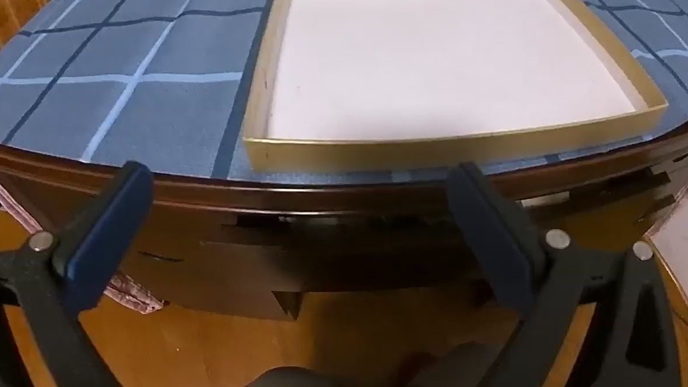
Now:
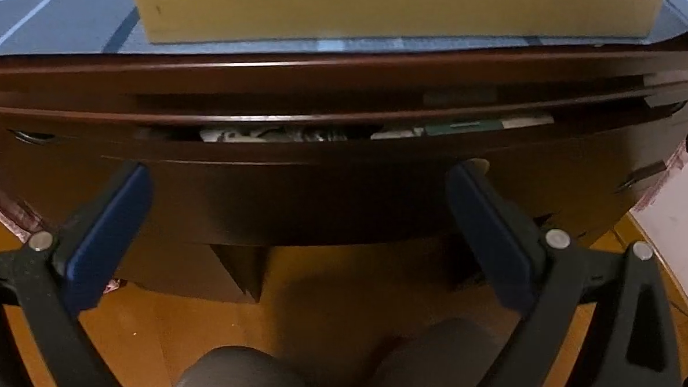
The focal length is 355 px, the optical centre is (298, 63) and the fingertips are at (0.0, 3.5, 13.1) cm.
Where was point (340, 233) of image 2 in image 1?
[384, 283]
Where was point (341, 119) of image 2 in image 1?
[399, 213]
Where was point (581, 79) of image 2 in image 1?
[592, 175]
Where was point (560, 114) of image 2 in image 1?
[574, 193]
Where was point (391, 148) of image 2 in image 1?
[440, 233]
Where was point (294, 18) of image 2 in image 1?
[375, 160]
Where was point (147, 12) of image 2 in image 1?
[256, 154]
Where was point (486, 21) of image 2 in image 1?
[513, 152]
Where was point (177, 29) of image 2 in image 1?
[279, 166]
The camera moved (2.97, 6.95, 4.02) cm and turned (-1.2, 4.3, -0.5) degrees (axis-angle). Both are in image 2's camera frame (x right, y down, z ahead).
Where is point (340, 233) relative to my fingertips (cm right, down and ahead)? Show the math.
In image 1: (384, 283)
Lens distortion: too large to triangulate
Estimated depth ≈ 23.1 cm
Right of the camera ≈ 3.0 cm
Down from the camera ≈ 12.1 cm
From the fingertips = (right, down, depth) − fingertips = (3.0, 12.1, 23.1) − (0.0, 3.5, 13.1) = (3.0, 8.6, 10.0) cm
Would the fingertips close on that exact spot? no
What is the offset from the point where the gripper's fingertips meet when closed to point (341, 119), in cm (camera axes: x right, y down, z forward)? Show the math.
In image 1: (399, 213)
Lens distortion: too large to triangulate
Estimated depth ≈ 19.0 cm
Right of the camera = (x − centre x) × depth / focal length = (341 − 298) × 19.0 / 355 = 2.3 cm
Down from the camera = (y − centre y) × depth / focal length = (119 − 63) × 19.0 / 355 = 3.0 cm
From the fingertips = (right, down, depth) − fingertips = (2.3, 3.0, 19.0) − (0.0, 3.5, 13.1) = (2.3, -0.5, 5.9) cm
Would the fingertips close on that exact spot? no
